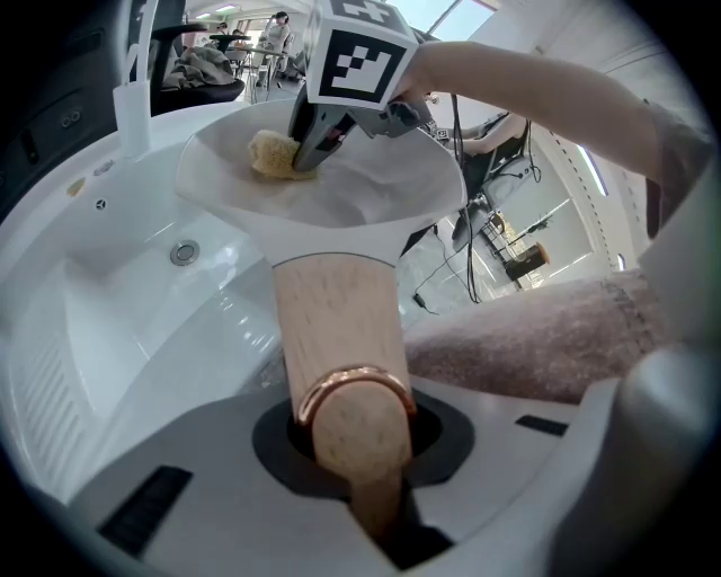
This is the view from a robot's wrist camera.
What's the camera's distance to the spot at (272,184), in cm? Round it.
The spot at (272,184) sits 19 cm from the camera.
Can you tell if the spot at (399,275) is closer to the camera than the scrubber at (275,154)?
No.
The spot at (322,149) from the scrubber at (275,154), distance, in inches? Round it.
The estimated distance from the scrubber at (275,154) to the spot at (322,149) is 2 in.
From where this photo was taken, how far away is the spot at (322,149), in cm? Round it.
Measured from the camera, the spot at (322,149) is 16 cm away.
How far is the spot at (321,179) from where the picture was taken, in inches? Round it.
Looking through the camera, the spot at (321,179) is about 9 in away.
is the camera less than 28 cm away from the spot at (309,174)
Yes.
